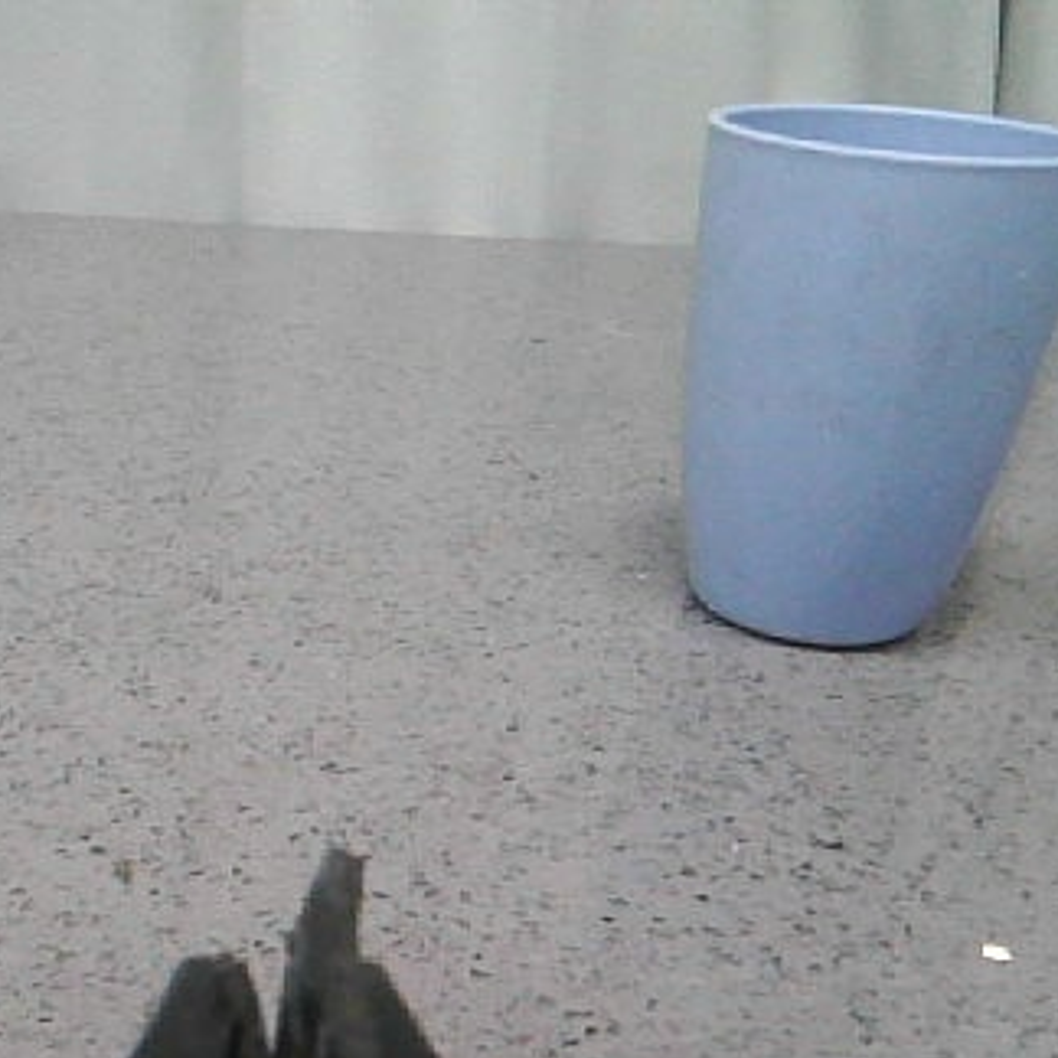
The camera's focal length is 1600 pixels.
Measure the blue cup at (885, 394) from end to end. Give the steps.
Actual span: about 12.0 cm
Edge pixels: (861, 645), (913, 109)
Span in pixels = sqrt((913 - 861)^2 + (645 - 109)^2) = 539 px
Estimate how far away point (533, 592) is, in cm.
38.1
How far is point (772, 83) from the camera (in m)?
0.730
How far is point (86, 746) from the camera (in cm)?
30.4
